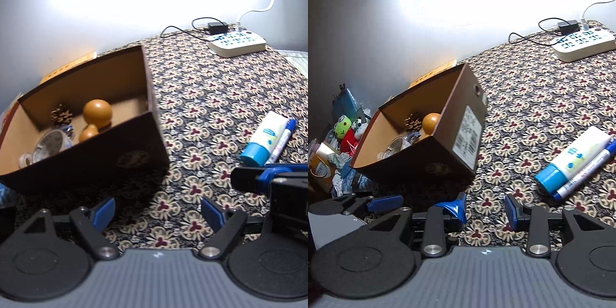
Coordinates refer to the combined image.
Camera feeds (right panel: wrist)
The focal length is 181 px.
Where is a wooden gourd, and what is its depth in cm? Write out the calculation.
Position in the image: (430, 122)
Edge pixels: (424, 132), (433, 112)
Size in the image = √((433 − 424)² + (132 − 112)²) = 22 px
Physical size ≈ 4.8 cm
Depth = focal length × physical size ÷ size in the image = 181 × 4.8 ÷ 22 = 39.5 cm
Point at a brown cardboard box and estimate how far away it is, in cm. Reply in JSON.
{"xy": [447, 145], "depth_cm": 24.7}
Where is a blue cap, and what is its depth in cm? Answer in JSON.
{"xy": [551, 178], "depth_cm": 21.6}
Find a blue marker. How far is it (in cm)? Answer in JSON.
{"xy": [590, 167], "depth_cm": 20.7}
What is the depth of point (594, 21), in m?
0.414
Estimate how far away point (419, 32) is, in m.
0.546
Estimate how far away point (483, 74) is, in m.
0.496
